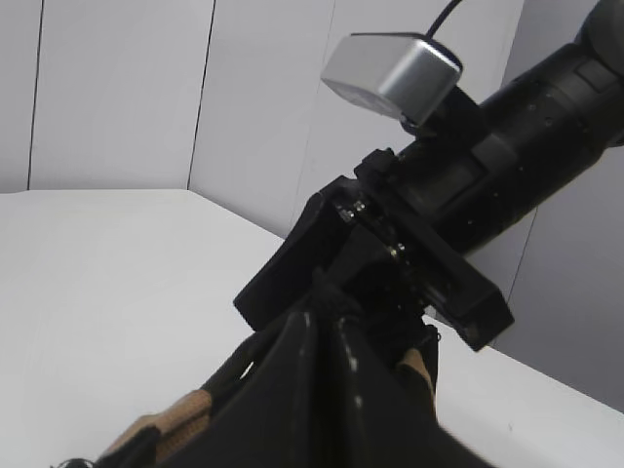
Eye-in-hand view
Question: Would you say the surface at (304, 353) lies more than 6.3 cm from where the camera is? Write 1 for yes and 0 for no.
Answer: 1

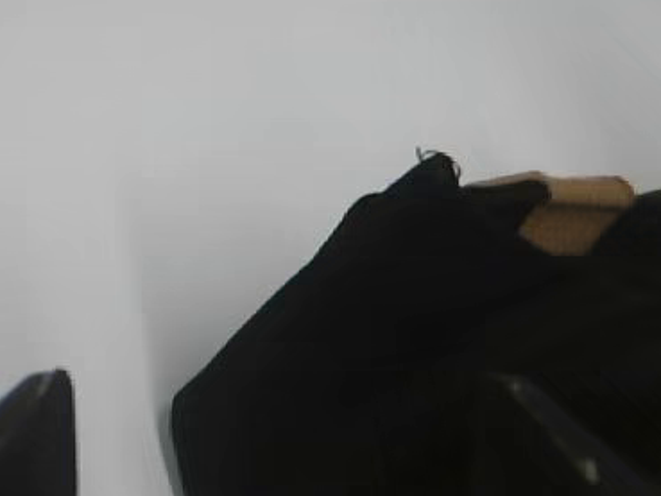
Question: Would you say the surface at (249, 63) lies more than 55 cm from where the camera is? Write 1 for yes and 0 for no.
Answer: 0

